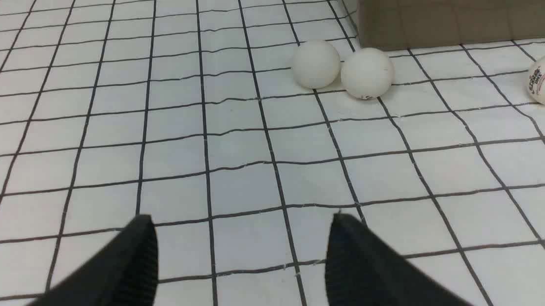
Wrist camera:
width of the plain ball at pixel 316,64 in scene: 0.039 m
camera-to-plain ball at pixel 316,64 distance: 0.361 m
